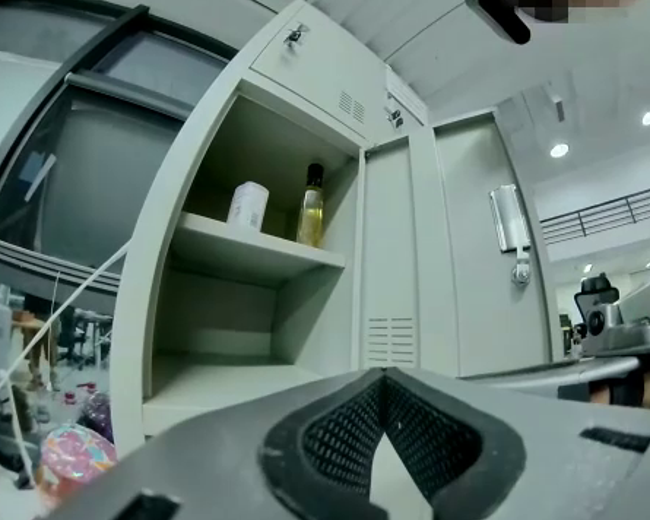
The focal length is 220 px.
distant one of pixel <276, 149>, the small white round tub located at <246, 203> = Pixel <276, 149>
dist the small white round tub located at <246, 203> to pixel <259, 206> = 0.021m
farther-by pixel <354, 107> vs pixel <254, 234> = 0.104m
depth to pixel <471, 342> = 0.213m
how much farther pixel <259, 206> is than pixel <468, 216> = 0.088m
estimated 3D distance, pixel <468, 216> to pixel <354, 107> = 0.348m
